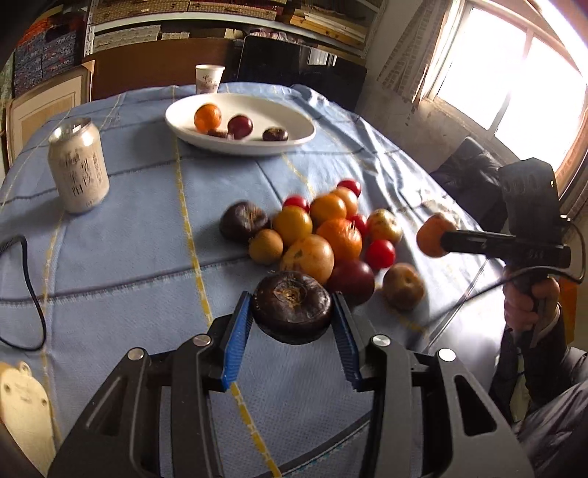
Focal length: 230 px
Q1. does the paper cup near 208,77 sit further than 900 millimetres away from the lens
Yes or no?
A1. no

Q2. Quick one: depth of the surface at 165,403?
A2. 100 millimetres

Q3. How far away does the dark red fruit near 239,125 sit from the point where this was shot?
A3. 293 millimetres

